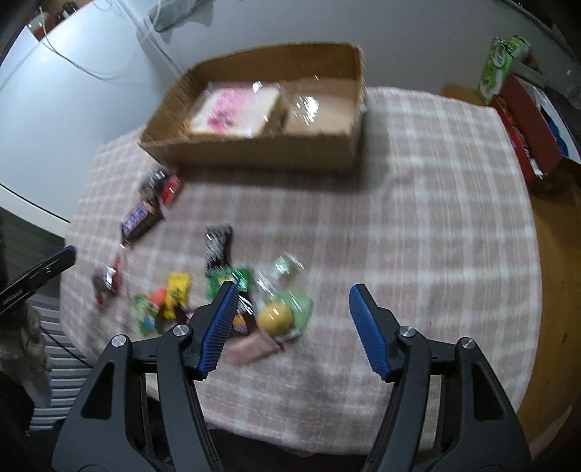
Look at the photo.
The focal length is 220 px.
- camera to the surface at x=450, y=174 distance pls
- 18.1 cm.
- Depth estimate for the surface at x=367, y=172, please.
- 20.3 cm.
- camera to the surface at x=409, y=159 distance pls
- 19.7 cm.
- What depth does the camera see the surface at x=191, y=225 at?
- 23.0 cm.
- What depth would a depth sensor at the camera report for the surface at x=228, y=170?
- 24.2 cm.
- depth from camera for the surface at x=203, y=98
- 23.0 cm.
